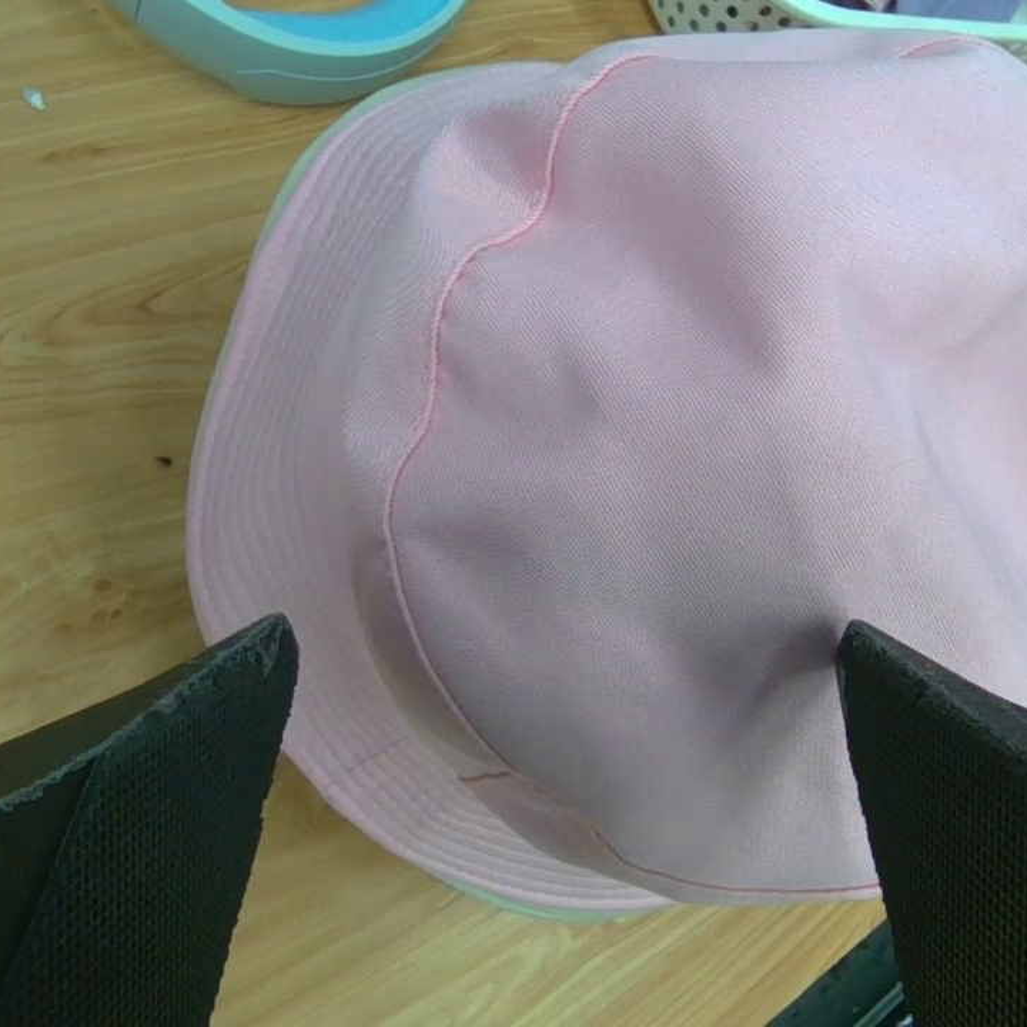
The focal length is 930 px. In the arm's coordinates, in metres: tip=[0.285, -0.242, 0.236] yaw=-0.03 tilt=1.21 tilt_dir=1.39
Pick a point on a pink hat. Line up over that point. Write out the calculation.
Pink hat: pixel (705, 375)
Going straight down, the gripper lands at: (564, 640)
Gap right in the picture ≈ 0.015 m
Gap up in the picture ≈ 0.039 m
Picture right, in the arm's axes = (cos(yaw), sin(yaw)) = (cos(-0.03), sin(-0.03)) = (1.000, -0.030)
Picture up, in the arm's axes = (-sin(yaw), cos(yaw)) = (0.030, 1.000)
Move = gap right × picture right + gap up × picture up = 0.015 × (1.000, -0.030) + 0.039 × (0.030, 1.000) = (0.016, 0.039) m
Target = tip + move = (0.285, -0.242) + (0.016, 0.039) = (0.301, -0.203) m
Distance to move = √(0.016² + 0.039²) = 0.042 m
Lined up to begin with (within 0.02 m)? 0.042 ≥ 0.02, so no
